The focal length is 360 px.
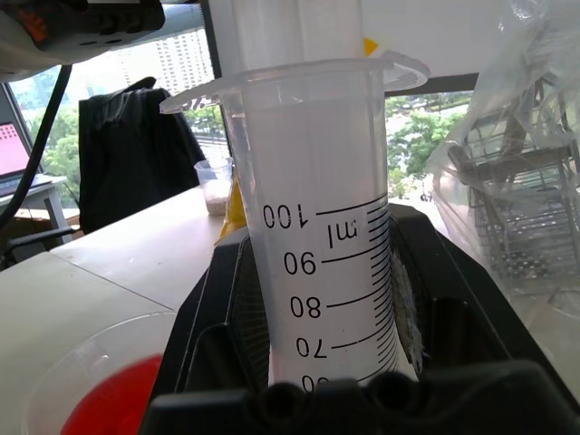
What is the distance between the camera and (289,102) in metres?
0.067

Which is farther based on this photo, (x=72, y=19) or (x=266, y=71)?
(x=72, y=19)

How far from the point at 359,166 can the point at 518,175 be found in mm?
255

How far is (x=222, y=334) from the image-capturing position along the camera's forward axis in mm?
61

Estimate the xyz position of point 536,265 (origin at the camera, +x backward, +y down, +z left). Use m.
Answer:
(-0.281, 0.038, -0.198)

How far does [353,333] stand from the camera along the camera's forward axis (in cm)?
7.9

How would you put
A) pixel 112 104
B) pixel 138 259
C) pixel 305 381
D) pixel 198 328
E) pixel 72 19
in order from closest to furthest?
pixel 198 328, pixel 305 381, pixel 72 19, pixel 138 259, pixel 112 104

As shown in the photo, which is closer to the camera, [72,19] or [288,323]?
[288,323]

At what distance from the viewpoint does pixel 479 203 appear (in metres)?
0.284

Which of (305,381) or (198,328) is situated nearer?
(198,328)

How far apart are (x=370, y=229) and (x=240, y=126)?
1.34 inches

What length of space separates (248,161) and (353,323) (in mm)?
41

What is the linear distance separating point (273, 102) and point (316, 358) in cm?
5.6

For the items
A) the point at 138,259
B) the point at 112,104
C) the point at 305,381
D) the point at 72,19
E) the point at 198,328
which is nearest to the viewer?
the point at 198,328

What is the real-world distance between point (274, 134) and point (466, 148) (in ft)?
0.958

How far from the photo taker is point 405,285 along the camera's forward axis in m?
0.073

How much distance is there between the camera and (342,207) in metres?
0.071

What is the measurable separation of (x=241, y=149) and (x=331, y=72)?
23 mm

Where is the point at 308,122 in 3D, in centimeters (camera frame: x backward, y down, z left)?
(-6.7, -1.8, -0.4)

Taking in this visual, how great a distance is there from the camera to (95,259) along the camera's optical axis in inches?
21.05

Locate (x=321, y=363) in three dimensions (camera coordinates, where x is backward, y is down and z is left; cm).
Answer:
(-8.1, 3.3, -0.8)

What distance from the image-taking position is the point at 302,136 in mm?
68

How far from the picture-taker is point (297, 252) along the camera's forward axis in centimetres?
7.3
